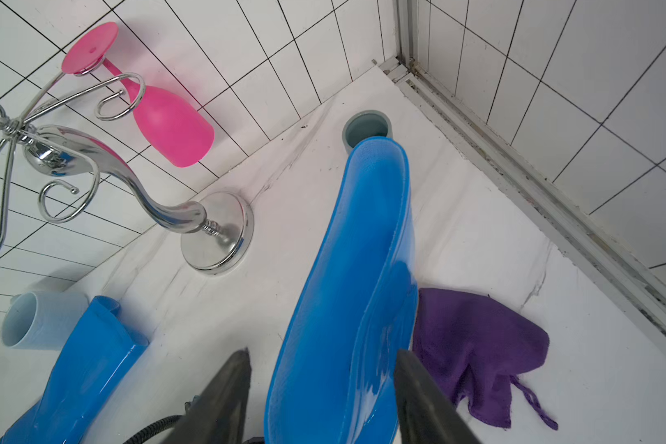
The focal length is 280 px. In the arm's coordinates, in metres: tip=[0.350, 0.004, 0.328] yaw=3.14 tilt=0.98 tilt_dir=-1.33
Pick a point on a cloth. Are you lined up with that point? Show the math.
Cloth: at (477, 345)
Where the gripper would land if lowered straight down: (409, 361)
Gap right in the image ≈ 0.077 m
Gap up in the image ≈ 0.015 m
Image right, in the arm's axes = (cos(yaw), sin(yaw)) = (cos(3.14), sin(3.14)) = (-1.000, 0.002)
Image up, in the arm's axes = (-sin(yaw), cos(yaw)) = (-0.002, -1.000)
Move = gap right * image right + gap up * image up = 0.077 * (-1.000, 0.002) + 0.015 * (-0.002, -1.000) = (-0.077, -0.015) m
New position = tip + move = (0.350, 0.004) + (-0.077, -0.015) = (0.273, -0.011) m
Length of the move = sqrt((-0.077)^2 + (-0.015)^2) = 0.078 m
Lined up (within 0.02 m)? 0.078 >= 0.02, so no
